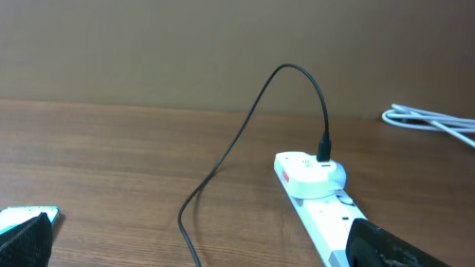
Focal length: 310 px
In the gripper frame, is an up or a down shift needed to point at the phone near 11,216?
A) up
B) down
B
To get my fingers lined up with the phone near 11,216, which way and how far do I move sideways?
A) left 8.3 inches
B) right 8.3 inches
A
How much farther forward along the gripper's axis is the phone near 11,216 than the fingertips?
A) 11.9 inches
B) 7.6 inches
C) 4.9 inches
B
